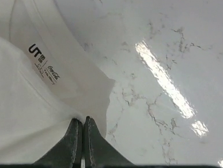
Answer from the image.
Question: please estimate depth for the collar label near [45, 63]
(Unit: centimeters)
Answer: 22.1 cm

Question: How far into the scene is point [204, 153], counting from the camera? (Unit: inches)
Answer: 10.3 in

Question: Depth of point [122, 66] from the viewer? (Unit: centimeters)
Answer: 24.0 cm

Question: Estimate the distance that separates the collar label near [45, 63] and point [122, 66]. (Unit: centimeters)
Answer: 7.9 cm

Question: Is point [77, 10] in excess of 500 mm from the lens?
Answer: no

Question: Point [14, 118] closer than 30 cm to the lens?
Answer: yes

